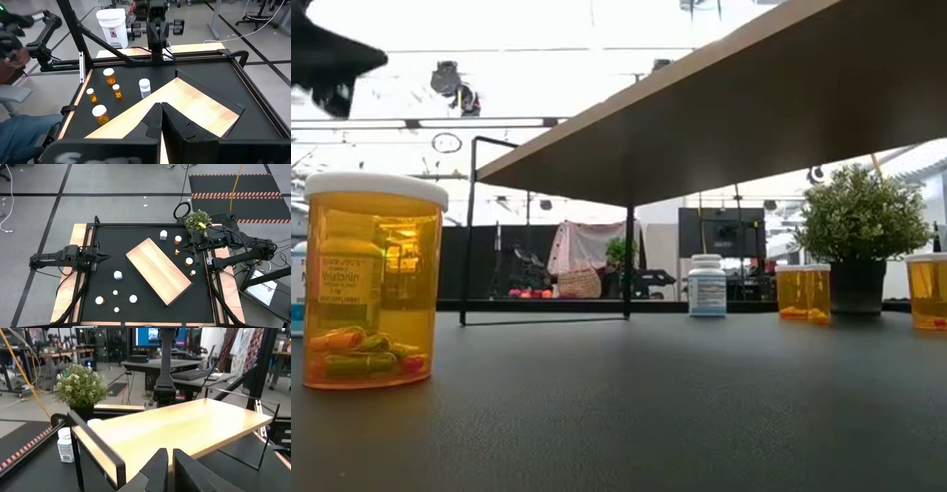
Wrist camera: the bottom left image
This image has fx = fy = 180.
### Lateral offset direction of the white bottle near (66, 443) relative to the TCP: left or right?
left

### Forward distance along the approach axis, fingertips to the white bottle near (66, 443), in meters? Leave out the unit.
0.328

